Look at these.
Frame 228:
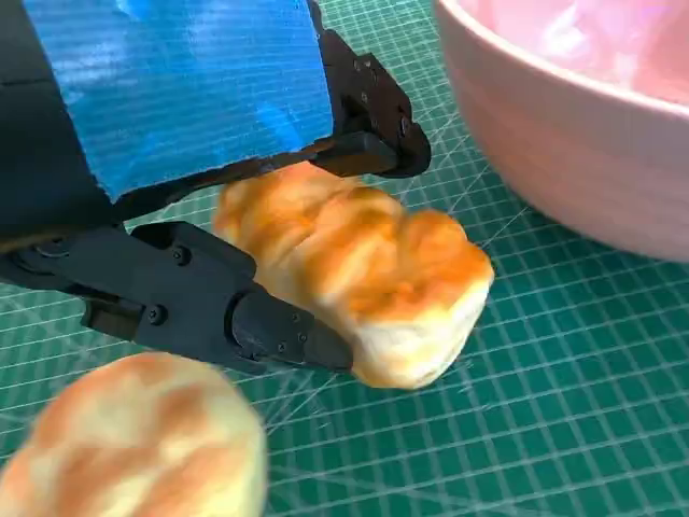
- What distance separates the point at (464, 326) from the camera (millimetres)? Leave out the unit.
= 138
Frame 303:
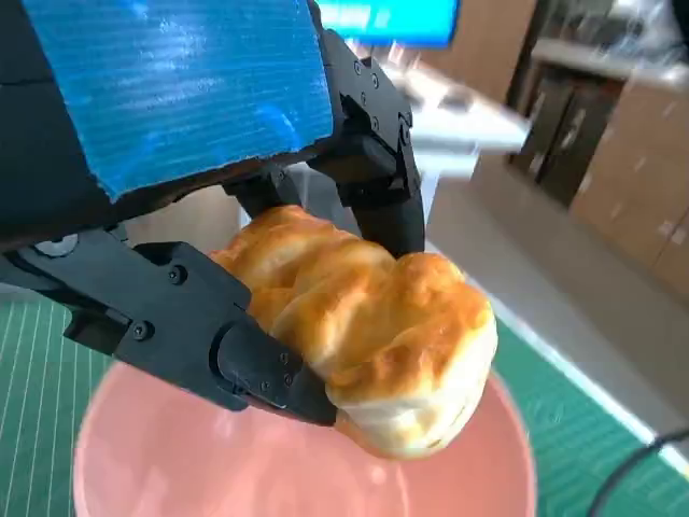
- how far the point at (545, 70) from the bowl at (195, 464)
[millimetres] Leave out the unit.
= 3318
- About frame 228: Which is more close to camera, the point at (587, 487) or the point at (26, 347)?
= point at (587, 487)
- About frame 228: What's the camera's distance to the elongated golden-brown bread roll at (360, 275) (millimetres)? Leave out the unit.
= 138
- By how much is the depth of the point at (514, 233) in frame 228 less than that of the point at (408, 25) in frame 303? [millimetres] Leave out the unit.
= 760
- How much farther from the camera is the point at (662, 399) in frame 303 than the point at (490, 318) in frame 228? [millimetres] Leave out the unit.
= 1204
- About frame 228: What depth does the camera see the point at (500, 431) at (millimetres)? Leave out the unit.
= 145
